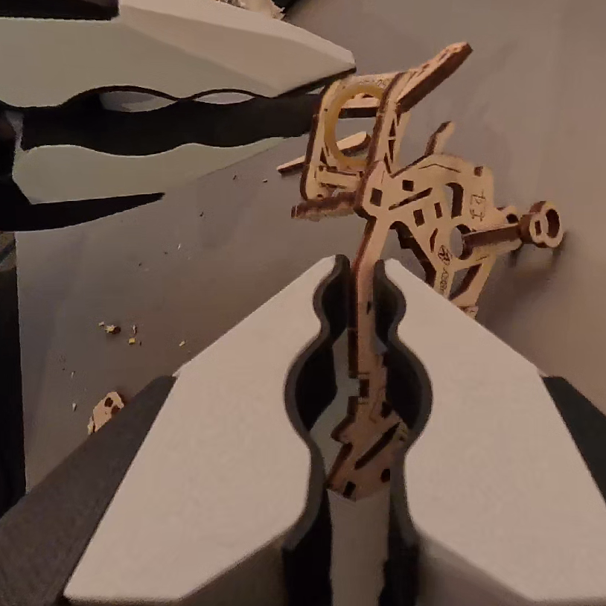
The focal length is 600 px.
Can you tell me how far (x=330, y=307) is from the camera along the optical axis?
11.7cm

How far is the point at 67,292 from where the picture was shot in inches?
15.95

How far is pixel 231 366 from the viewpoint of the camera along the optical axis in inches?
3.86

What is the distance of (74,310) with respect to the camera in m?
0.383

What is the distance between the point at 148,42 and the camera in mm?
151

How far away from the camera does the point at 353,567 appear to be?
0.166 metres

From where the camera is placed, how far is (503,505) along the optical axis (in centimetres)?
7.1
